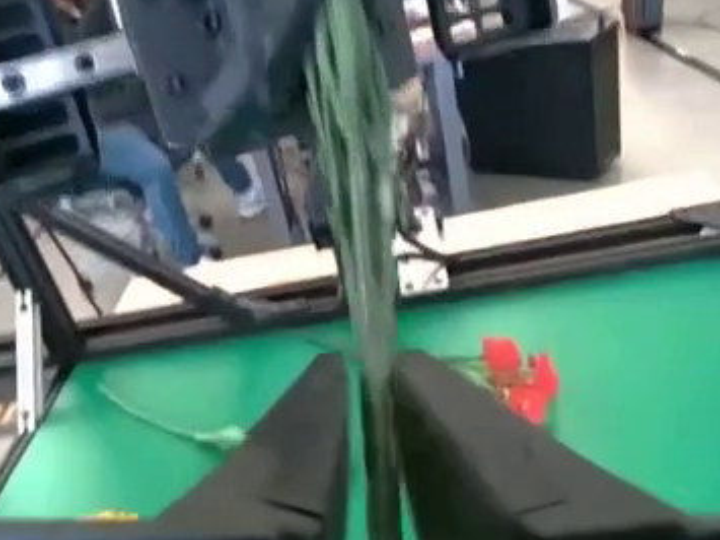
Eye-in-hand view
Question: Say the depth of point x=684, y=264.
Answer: 673 millimeters

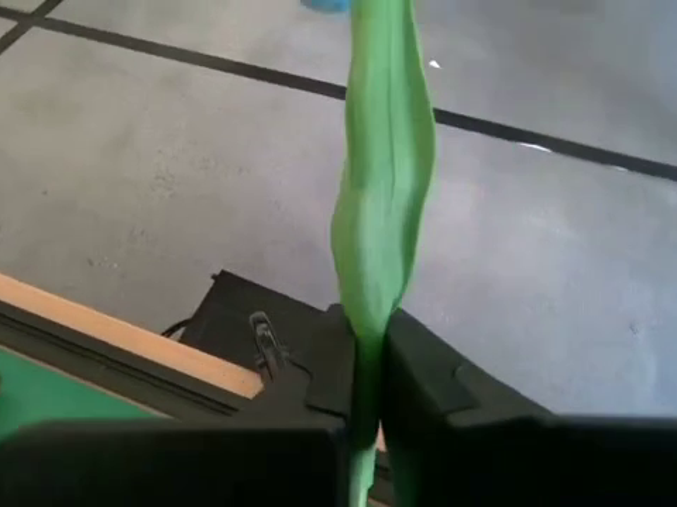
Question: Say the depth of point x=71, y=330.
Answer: 240 millimeters

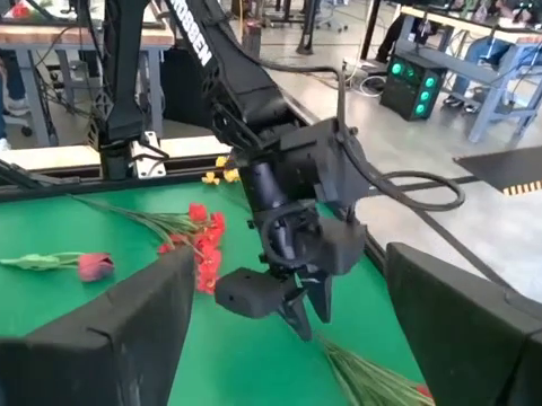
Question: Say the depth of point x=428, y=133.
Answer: 3169 millimeters

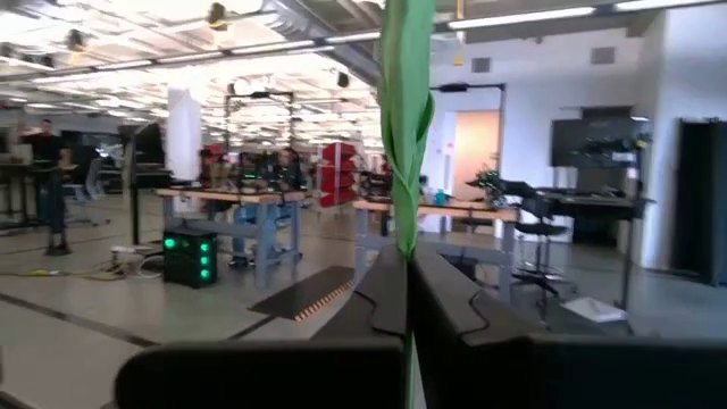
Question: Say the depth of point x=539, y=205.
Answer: 2770 millimeters

